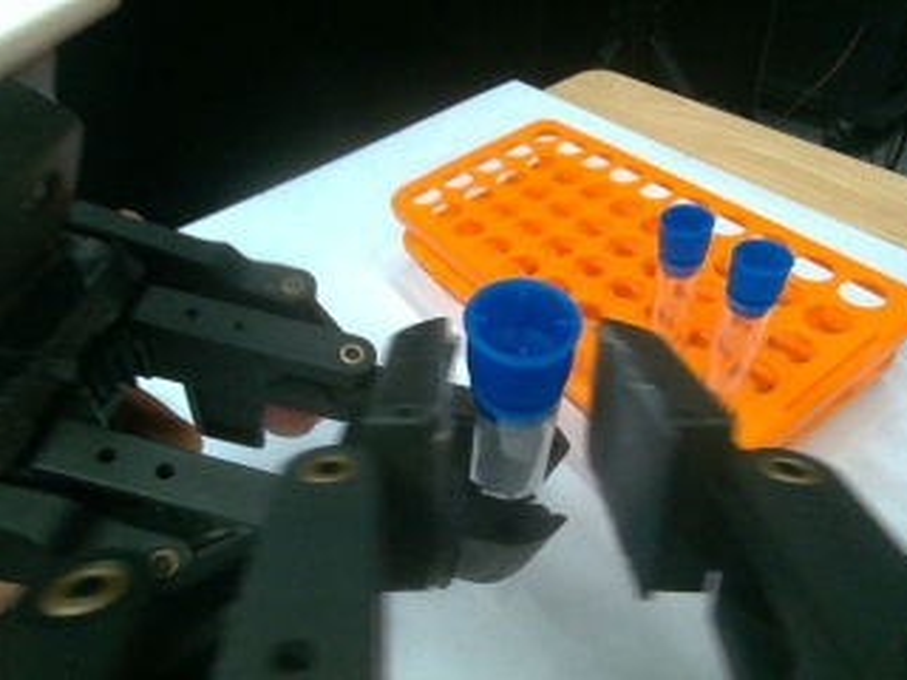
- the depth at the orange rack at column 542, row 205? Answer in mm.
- 327 millimetres
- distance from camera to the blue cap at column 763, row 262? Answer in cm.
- 17.0 centimetres
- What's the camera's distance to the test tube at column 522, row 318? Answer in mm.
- 77 millimetres
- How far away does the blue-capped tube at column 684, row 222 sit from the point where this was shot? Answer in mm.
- 186 millimetres
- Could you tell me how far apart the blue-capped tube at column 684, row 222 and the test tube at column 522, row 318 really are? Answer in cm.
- 12.9 centimetres
